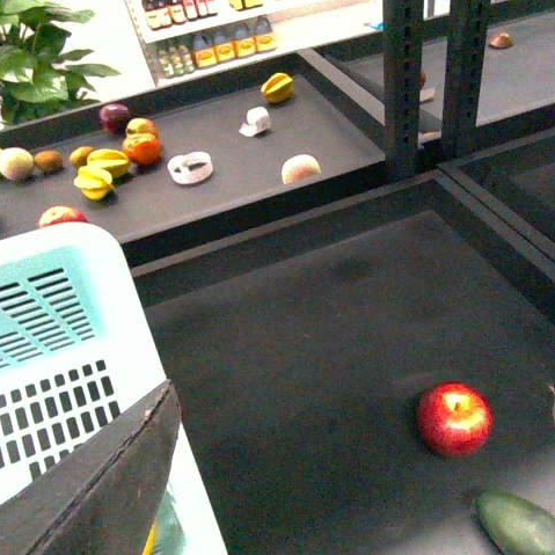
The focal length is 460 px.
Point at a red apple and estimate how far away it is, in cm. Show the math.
Pixel: (454, 418)
Edge pixels: (421, 434), (488, 404)
Size in the image = √((488 − 421)² + (434 − 404)²) = 73 px
Real size ≈ 8.2 cm
Depth = focal length × real size / size in the image = 460 × 8.2 / 73 = 51.7 cm
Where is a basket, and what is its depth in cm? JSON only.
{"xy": [46, 336], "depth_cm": 40.2}
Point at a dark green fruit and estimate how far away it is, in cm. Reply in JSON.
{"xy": [523, 521], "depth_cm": 43.2}
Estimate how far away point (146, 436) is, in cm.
8.2
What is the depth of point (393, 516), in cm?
48.8
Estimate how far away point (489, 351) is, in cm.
62.3
